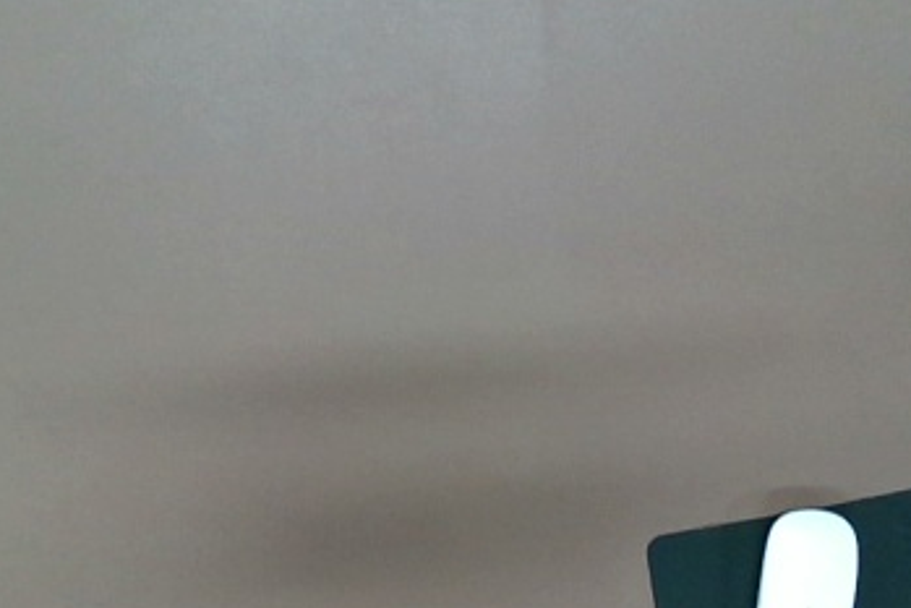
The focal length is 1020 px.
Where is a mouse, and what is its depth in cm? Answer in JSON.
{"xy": [810, 557], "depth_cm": 61.5}
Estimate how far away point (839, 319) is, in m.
0.59
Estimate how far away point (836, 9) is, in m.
0.54
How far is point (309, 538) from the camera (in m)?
0.62
